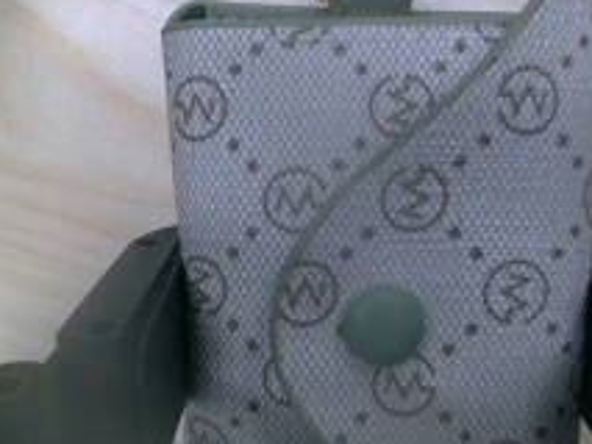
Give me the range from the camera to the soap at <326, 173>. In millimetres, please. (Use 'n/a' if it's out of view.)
n/a

Tell me how far into the scene pixel <384, 265> sits, measured from the camera. In millimetres, please.
76

